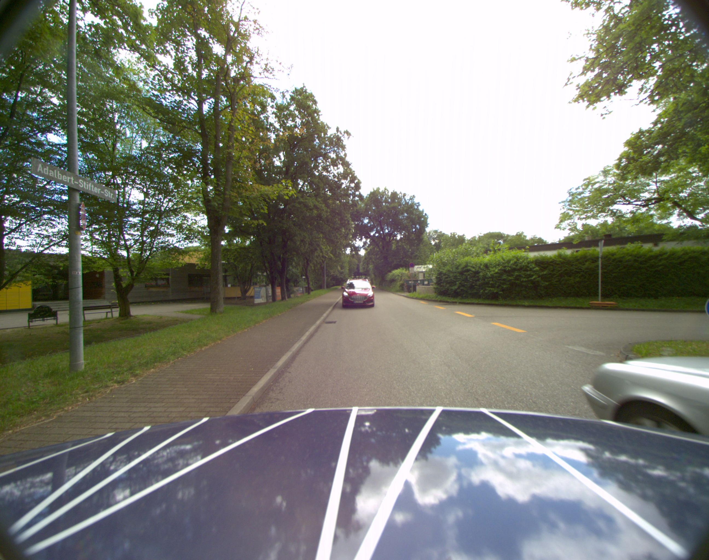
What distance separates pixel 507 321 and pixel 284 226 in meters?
10.8

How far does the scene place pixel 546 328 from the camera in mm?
7862

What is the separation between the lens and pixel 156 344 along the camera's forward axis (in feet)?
18.9

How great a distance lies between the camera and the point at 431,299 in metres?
17.7

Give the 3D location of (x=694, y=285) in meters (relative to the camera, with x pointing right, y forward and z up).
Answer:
(14.66, 10.77, -0.13)

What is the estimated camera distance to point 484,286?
1476cm

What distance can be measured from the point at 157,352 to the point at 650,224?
30.8 m

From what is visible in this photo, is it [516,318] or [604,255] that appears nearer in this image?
[516,318]

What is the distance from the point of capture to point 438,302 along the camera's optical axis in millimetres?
16795

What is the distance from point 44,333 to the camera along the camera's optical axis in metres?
11.2

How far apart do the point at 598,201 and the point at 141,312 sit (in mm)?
32480

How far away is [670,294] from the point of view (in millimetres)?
11332

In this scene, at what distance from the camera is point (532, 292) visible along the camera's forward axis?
13219mm

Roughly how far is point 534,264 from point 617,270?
3.21m

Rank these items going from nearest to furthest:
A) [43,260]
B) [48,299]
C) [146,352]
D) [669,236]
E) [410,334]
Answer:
1. [146,352]
2. [410,334]
3. [43,260]
4. [669,236]
5. [48,299]

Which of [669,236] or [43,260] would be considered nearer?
[43,260]

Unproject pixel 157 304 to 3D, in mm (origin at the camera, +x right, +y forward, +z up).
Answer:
(-18382, 23067, -2039)

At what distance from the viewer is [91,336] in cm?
1089

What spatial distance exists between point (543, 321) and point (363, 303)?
8152mm

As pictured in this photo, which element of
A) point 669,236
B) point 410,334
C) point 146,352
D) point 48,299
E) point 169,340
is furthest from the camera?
point 48,299

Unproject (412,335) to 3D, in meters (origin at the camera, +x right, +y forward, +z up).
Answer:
(1.69, 7.48, -1.57)

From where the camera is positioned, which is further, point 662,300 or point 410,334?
point 662,300

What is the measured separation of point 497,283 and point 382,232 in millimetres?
35867
